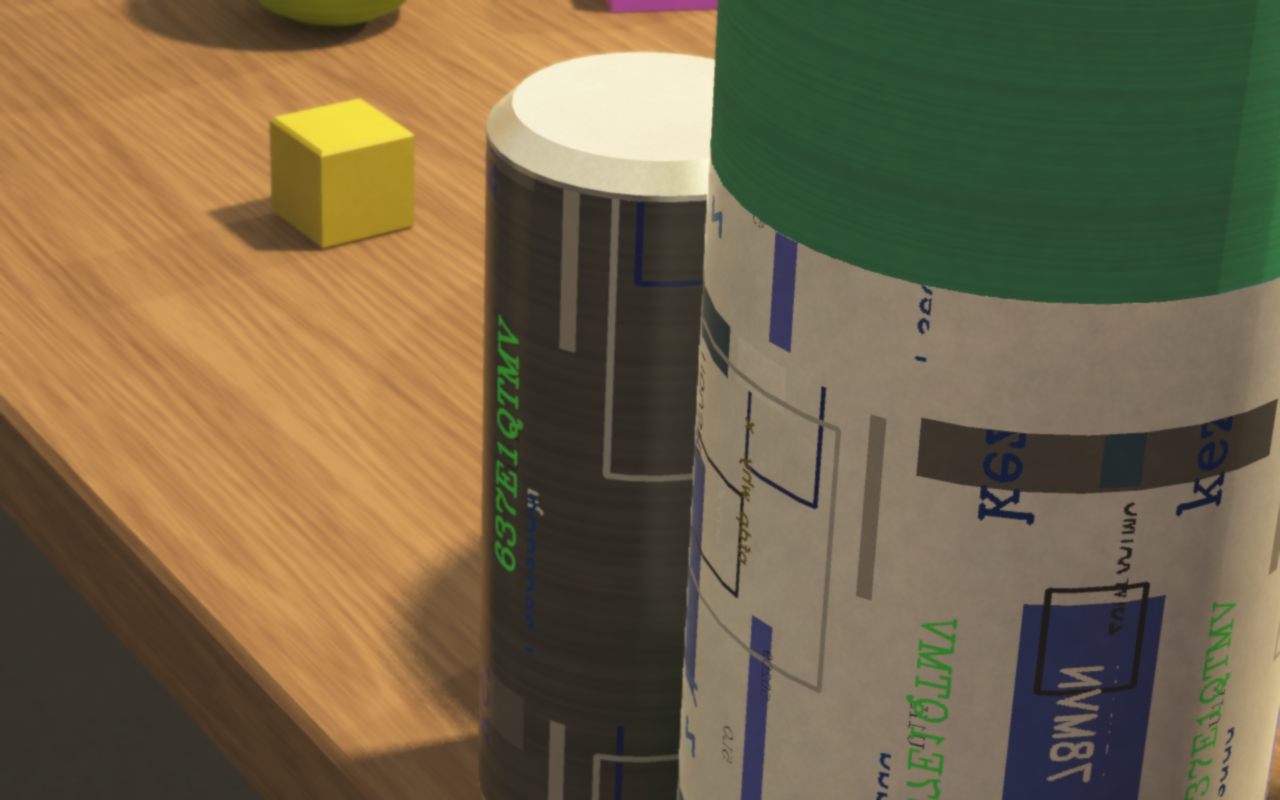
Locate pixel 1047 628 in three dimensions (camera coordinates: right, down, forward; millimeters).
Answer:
(53, 30, 394)

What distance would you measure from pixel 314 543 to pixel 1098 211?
28.3cm

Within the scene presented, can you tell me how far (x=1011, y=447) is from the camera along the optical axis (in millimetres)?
381

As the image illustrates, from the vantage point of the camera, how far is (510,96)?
481 mm

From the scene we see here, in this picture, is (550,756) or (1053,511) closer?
(1053,511)

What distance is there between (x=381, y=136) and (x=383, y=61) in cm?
11.8

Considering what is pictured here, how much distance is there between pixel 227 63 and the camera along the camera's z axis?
0.845 meters

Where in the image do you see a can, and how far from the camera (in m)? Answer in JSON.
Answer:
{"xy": [590, 423], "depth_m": 0.477}

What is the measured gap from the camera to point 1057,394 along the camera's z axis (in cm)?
37.7

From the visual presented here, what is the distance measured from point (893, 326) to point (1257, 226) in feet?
0.153

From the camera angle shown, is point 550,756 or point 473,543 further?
point 473,543

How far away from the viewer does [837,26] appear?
36.7cm

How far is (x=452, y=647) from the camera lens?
58.3cm

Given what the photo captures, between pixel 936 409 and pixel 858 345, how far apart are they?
0.042 feet

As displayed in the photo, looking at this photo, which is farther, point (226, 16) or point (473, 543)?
point (226, 16)

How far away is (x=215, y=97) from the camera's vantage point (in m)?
0.823

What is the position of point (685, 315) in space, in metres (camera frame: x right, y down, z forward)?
(0.007, -0.013, 0.467)

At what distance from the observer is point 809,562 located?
0.402 meters
